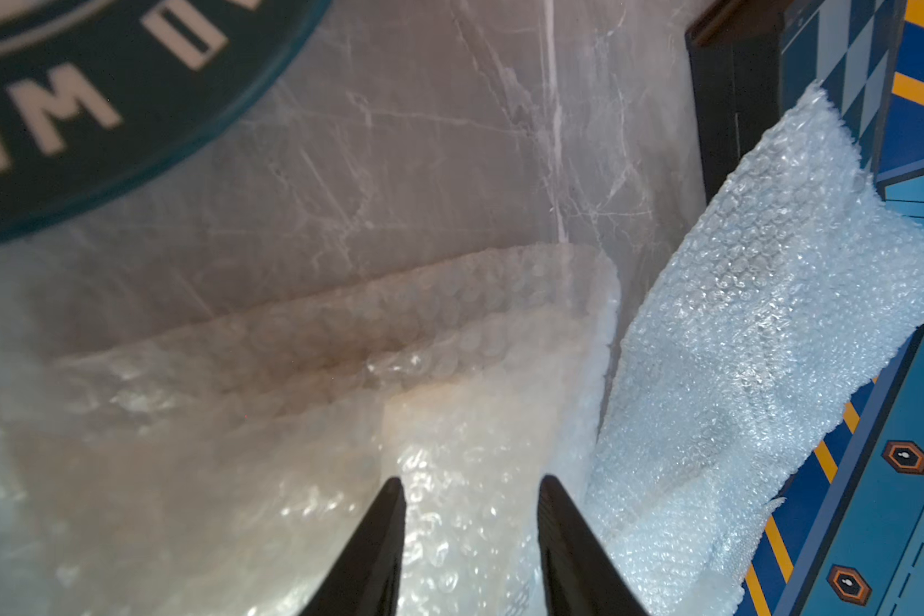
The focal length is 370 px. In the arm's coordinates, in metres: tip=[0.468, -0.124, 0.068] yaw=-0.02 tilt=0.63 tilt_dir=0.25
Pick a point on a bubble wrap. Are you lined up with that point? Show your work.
Bubble wrap: at (802, 278)
Going straight down, the gripper lands at: (400, 406)
Error right in the image ≈ 0.243 m
Error up in the image ≈ 0.014 m
Image right, in the arm's axes = (cos(yaw), sin(yaw)) = (cos(-0.02), sin(-0.02)) = (1.000, -0.020)
Image up, in the arm's axes = (-sin(yaw), cos(yaw)) = (0.020, 1.000)
Move = error right * image right + error up * image up = 0.243 * (1.000, -0.020) + 0.014 * (0.020, 1.000) = (0.243, 0.009) m
New position = tip + move = (0.468, -0.124) + (0.243, 0.009) = (0.711, -0.115) m
Length of the move = sqrt(0.243^2 + 0.009^2) = 0.243 m
Lined up (within 0.02 m)? 0.243 >= 0.02, so no
